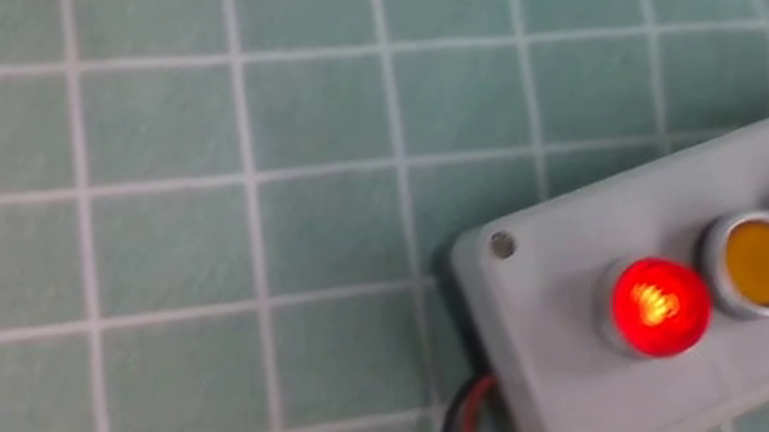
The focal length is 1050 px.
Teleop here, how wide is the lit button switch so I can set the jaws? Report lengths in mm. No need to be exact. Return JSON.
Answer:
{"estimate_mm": 25}
